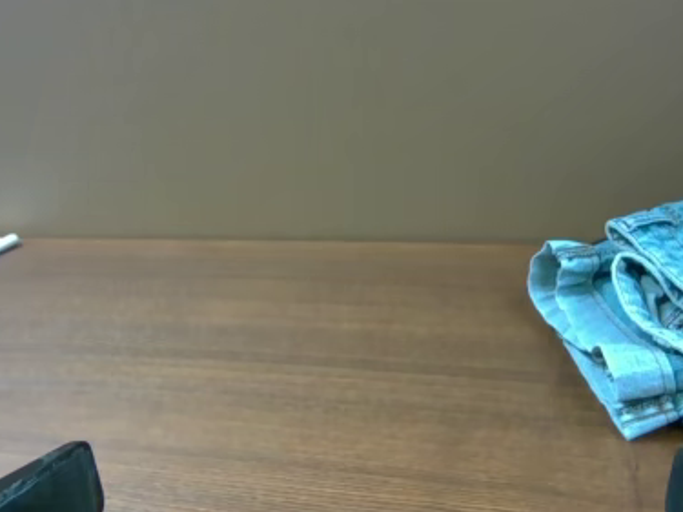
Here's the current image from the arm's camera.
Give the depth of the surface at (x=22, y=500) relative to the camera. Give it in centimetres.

Approx. 7.8 cm

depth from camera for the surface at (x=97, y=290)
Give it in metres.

Approx. 0.607 m

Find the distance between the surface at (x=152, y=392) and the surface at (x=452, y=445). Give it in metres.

Approx. 0.223 m

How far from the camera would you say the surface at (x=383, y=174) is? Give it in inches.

Approx. 24.0 in

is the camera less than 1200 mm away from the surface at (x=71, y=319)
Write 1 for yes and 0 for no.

1

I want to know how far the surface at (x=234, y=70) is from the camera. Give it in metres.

Approx. 0.598 m

